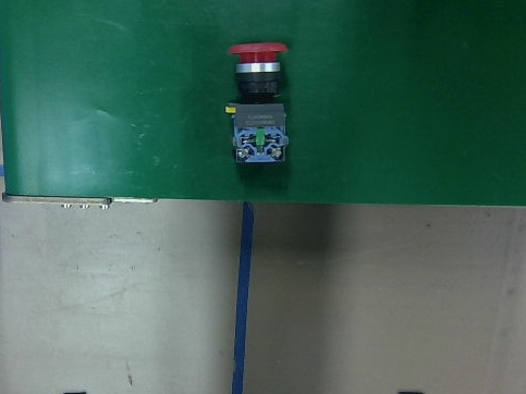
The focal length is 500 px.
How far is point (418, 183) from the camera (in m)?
0.370
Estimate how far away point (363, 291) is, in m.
0.462
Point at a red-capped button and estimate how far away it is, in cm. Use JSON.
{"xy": [252, 52], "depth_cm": 34.3}
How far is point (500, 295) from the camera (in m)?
0.463
